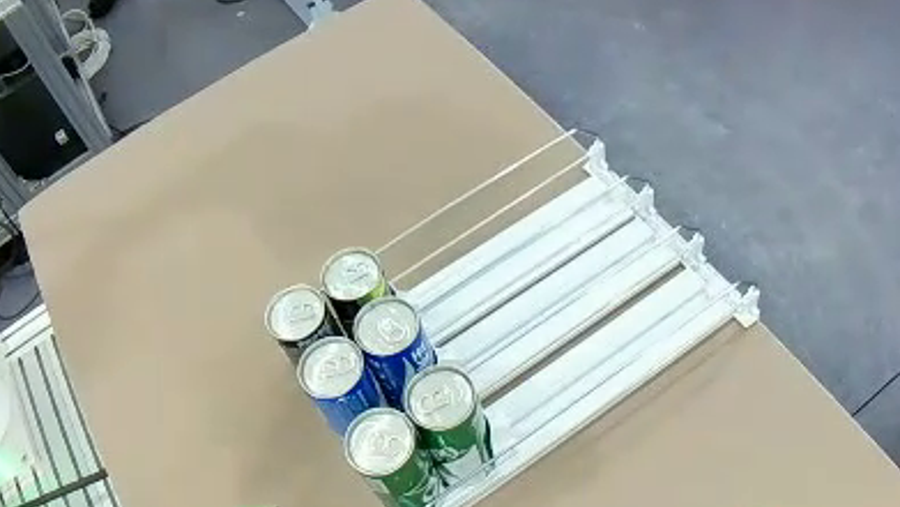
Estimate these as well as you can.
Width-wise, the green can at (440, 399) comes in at 4.9 cm.
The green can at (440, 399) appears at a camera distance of 59.2 cm.
